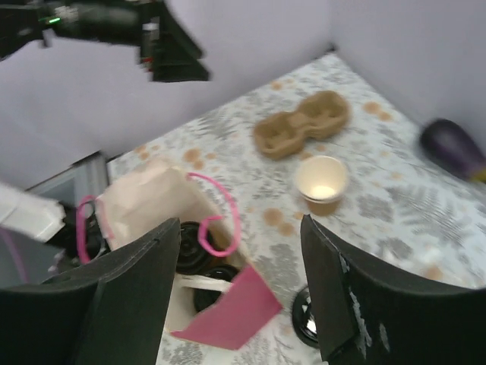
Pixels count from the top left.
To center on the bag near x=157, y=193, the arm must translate left.
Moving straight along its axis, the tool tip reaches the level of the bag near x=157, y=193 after 201 millimeters.
